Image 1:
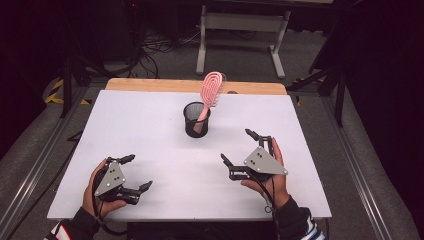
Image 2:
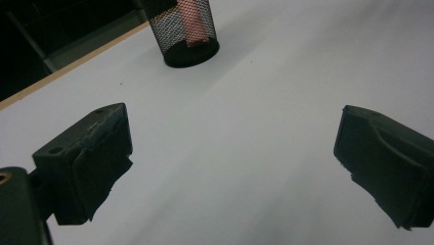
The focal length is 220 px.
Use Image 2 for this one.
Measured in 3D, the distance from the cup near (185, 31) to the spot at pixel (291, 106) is 17.1 centimetres.
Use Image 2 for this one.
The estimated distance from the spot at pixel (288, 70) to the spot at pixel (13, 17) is 163.6 centimetres.
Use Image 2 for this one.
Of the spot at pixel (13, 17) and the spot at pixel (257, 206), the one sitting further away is the spot at pixel (13, 17).
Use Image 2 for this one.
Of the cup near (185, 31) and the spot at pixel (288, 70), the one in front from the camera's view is the spot at pixel (288, 70).
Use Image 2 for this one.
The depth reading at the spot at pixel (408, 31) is 24.9 centimetres.
